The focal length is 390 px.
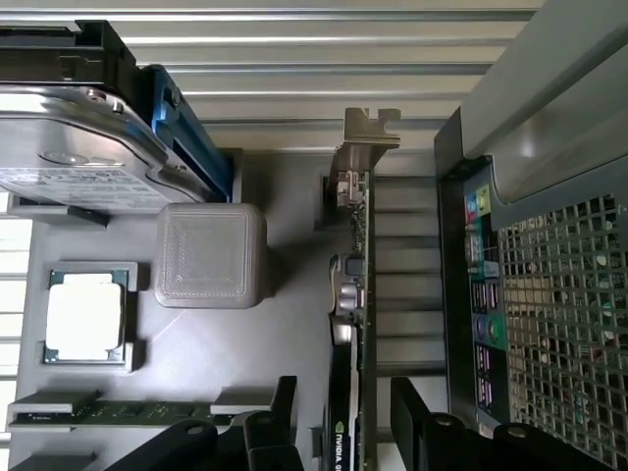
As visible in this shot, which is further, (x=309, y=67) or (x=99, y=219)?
(x=309, y=67)

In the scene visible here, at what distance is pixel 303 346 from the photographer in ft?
0.778

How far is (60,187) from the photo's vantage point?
0.177 meters

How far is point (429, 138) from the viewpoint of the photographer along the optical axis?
0.258 meters

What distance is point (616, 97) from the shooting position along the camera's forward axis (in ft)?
0.363

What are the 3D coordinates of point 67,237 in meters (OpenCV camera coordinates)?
(-0.156, -0.001, 0.243)

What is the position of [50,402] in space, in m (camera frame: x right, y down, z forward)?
(-0.145, 0.090, 0.211)

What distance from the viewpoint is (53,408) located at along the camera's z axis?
207 millimetres

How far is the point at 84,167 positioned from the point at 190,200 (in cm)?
5.7

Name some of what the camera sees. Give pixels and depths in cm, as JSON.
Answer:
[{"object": "hard drive", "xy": [78, 147], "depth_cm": 12.7}, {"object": "processor chip", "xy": [85, 315], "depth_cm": 22.3}, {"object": "memory stick", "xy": [97, 412], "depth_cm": 21.5}, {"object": "graphics card", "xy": [355, 293], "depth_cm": 16.9}]

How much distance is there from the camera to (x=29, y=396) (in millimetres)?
219

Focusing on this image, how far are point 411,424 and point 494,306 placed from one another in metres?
0.123

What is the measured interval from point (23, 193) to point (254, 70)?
0.525 ft

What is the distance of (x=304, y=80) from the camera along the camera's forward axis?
0.265 metres

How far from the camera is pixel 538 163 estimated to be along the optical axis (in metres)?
0.169

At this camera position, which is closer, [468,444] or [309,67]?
[468,444]

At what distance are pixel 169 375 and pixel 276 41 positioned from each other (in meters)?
0.233

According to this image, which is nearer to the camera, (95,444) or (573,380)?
(573,380)
